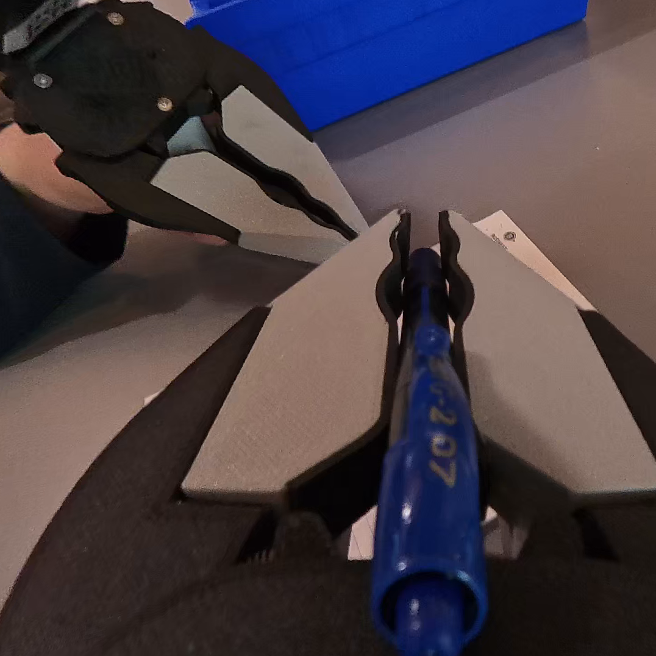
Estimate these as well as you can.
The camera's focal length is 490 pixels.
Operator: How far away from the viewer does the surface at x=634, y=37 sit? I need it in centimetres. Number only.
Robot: 28.8
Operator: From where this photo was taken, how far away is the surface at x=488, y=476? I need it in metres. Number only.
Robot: 0.071
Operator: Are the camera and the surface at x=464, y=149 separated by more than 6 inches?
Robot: yes
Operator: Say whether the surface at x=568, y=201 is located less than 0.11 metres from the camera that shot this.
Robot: no
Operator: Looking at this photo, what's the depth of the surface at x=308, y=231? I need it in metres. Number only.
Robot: 0.224
